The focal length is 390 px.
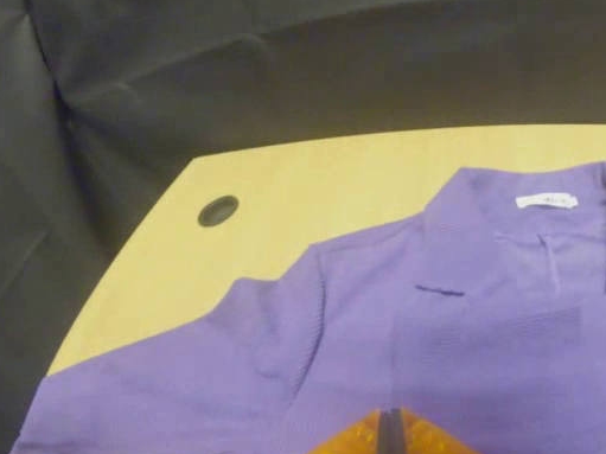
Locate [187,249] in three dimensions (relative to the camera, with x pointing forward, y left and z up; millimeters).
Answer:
(221, 70, -15)

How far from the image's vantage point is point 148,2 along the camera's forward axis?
8.84 inches

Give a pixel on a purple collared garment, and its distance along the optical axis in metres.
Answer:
(527,363), 0.096 metres

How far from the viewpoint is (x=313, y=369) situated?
127 mm

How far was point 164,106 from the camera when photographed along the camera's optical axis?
30.0 centimetres

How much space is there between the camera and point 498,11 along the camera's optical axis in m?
0.157

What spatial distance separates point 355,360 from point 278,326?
0.117 ft

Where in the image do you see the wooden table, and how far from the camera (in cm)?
[337, 173], 22.8 cm

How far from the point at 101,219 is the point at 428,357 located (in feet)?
1.421

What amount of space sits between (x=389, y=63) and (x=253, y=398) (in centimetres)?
21.5

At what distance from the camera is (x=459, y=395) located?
100mm

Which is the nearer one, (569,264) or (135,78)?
(569,264)

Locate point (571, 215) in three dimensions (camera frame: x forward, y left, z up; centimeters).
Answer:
(13.4, -11.4, 0.7)

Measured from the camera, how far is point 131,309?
198 millimetres

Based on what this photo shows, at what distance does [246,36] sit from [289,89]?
0.179 ft

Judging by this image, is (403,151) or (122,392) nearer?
(122,392)

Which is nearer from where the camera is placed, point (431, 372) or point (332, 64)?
point (431, 372)

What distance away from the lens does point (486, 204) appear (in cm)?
15.5

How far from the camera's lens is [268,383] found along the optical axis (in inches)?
5.06
